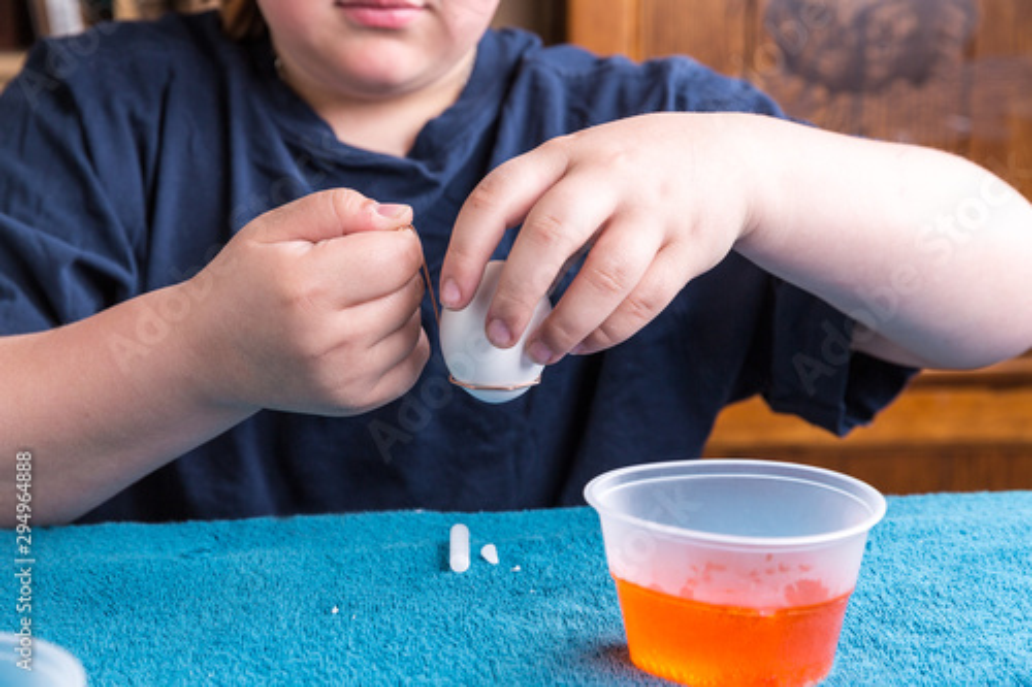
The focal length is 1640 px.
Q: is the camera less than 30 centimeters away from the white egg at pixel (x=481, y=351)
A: No.
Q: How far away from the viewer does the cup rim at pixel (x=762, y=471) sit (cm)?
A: 61.6
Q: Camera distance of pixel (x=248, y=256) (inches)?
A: 25.4
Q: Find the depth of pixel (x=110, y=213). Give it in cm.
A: 84.3
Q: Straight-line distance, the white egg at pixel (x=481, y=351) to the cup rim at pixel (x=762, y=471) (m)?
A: 0.116
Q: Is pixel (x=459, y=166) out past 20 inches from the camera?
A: Yes.
